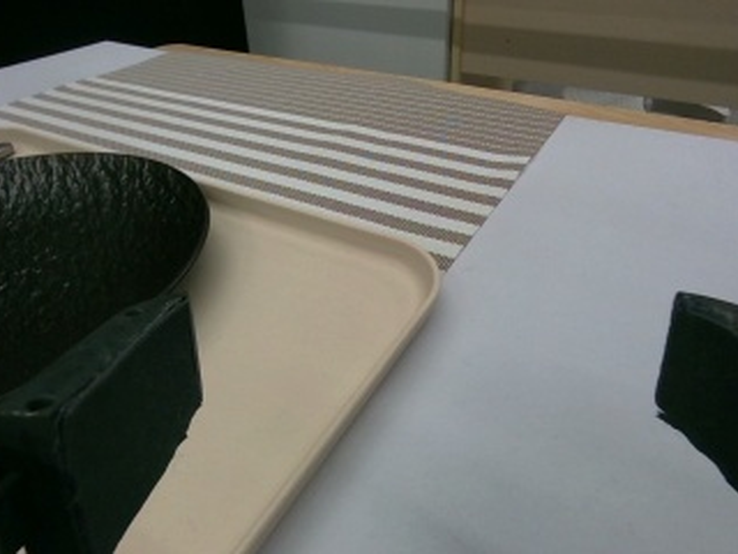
Checking: how far is point (713, 358) from my camera right now? Tell me briefly.
The camera is 77 mm from point (713, 358).

Checking: how far is point (404, 340) from my camera right now? Tell me briefly.
The camera is 187 mm from point (404, 340).

Checking: how far is point (649, 204) from my camera right now? Tell me briefly.
The camera is 277 mm from point (649, 204).

Checking: how far is point (485, 368) from my camera right now? Tell me briefly.
The camera is 189 mm from point (485, 368).

Checking: how far is point (277, 160) from my camera right now? Tell me briefly.
The camera is 341 mm from point (277, 160).

Checking: how far is point (365, 340) from my camera right now? Tell me briefly.
The camera is 200 mm from point (365, 340).

If I'm looking through this camera, how far away is point (513, 294)? Tell me briefly.
I'd say 222 mm.

Next, the distance between point (277, 160) and point (485, 368). Tell me briefly.
The distance is about 217 mm.

